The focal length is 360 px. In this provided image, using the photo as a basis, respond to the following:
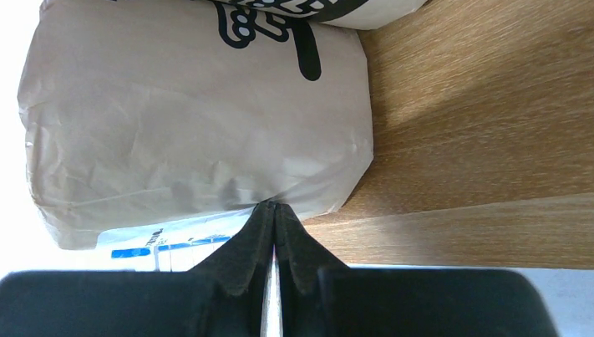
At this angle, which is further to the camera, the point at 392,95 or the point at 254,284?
the point at 392,95

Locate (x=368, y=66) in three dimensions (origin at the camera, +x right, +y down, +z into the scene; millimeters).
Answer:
(29, -42, 149)

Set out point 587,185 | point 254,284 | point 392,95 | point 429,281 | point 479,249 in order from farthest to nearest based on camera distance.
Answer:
point 392,95 → point 479,249 → point 587,185 → point 254,284 → point 429,281

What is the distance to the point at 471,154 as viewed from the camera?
0.380 ft

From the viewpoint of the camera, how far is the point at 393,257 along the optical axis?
0.475 feet

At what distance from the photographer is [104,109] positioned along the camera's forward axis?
9.8cm

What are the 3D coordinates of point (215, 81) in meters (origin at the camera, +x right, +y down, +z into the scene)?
(-0.026, -0.027, 0.112)

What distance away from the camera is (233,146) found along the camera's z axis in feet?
0.382

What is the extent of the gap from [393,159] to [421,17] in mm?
51

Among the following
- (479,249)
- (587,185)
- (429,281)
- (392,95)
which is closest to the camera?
(429,281)

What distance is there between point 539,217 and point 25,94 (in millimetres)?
144

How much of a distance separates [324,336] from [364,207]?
4.87 inches

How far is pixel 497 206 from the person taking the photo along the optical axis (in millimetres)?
111

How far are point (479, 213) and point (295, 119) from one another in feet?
0.217

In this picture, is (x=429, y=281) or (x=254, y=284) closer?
(x=429, y=281)

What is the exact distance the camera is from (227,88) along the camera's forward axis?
0.114 metres

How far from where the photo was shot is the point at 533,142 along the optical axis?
10.2 centimetres

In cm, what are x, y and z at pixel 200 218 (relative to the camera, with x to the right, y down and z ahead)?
(-3.4, 1.8, 12.7)

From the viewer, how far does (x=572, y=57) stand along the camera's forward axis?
0.306 ft

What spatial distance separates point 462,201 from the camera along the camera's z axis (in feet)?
0.391

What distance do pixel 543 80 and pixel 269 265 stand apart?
3.45 inches

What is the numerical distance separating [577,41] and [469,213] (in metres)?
0.055

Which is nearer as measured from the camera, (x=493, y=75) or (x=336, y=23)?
(x=493, y=75)
